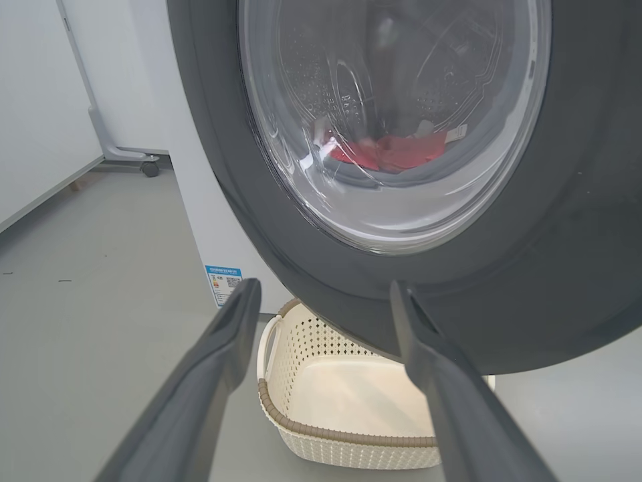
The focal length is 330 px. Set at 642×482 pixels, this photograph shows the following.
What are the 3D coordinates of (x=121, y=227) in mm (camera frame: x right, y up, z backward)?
(-542, 37, -904)

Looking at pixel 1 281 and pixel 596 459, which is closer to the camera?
pixel 596 459

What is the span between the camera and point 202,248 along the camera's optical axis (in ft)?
1.798

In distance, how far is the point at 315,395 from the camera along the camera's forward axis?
515mm

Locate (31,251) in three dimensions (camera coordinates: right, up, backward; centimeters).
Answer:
(-73.3, -2.6, -83.1)

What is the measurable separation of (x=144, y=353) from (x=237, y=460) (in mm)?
265

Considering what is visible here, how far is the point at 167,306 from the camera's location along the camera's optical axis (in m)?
0.679

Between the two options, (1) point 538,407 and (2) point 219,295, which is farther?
(2) point 219,295

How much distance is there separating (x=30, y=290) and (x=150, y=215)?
324 mm

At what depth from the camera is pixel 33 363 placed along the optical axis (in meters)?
0.581

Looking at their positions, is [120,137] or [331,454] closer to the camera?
[331,454]

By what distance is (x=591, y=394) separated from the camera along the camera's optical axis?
0.501m

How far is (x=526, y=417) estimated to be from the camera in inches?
18.76

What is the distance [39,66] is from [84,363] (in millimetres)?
762

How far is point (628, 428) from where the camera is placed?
0.457m

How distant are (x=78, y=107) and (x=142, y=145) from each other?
0.191 meters

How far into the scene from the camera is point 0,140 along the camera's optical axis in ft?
2.507

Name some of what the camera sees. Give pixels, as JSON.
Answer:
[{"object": "clear glass window", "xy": [392, 120]}, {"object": "clothes", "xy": [395, 150]}]
